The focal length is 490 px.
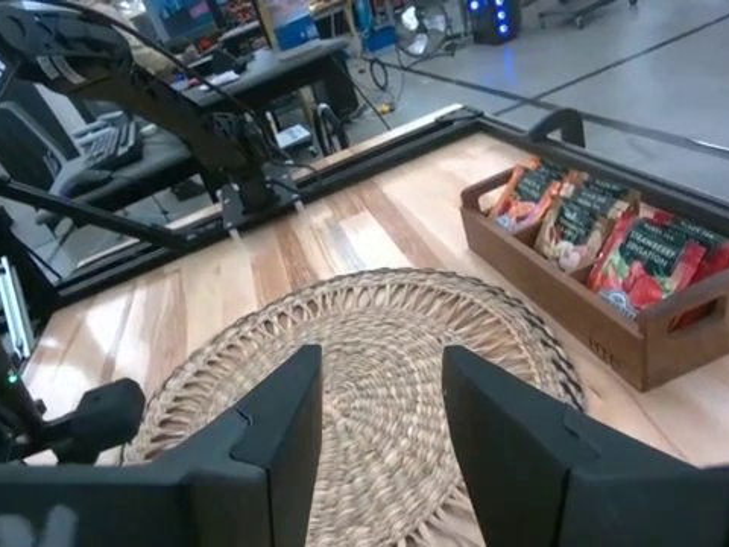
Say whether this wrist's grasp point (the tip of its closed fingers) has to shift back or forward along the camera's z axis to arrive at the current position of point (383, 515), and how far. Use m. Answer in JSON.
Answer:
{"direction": "forward", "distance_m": 0.190}

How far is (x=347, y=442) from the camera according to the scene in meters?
0.357

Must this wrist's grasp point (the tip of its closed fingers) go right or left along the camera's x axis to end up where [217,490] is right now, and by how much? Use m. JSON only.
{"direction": "left", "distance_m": 0.017}

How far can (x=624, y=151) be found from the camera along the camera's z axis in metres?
2.442

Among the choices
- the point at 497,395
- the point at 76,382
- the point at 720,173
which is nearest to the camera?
the point at 497,395

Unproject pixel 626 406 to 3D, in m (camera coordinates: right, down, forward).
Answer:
(0.166, 0.085, 0.322)

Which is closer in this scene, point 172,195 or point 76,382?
point 76,382

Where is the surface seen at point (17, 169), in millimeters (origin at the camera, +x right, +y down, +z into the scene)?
(-2121, -636, 2875)

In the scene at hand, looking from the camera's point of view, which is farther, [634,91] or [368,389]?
[634,91]

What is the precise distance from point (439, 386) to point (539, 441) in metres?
0.320

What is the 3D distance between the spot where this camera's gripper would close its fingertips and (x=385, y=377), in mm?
301

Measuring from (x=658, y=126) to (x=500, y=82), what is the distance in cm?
157.6

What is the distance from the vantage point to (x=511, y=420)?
74 mm

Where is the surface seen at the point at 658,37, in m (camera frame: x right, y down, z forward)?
(2.058, -1.660, 3.569)

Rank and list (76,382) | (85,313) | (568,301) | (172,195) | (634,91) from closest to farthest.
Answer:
(568,301) < (76,382) < (85,313) < (172,195) < (634,91)

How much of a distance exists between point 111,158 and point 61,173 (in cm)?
23.3

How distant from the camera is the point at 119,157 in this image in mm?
1087

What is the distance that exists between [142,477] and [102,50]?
1.667 feet

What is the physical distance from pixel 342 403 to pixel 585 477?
34.7 centimetres

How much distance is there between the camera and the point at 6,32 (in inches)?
14.18

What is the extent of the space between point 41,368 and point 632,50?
403.7 centimetres

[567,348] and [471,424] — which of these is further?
[567,348]

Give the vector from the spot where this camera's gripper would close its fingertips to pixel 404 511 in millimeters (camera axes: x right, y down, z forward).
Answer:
(20, 124, 188)

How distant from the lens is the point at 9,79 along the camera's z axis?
36.2 centimetres

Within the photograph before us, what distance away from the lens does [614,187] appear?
15.43 inches

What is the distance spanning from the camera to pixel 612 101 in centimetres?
295.0

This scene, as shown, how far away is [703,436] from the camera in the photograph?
0.290 metres
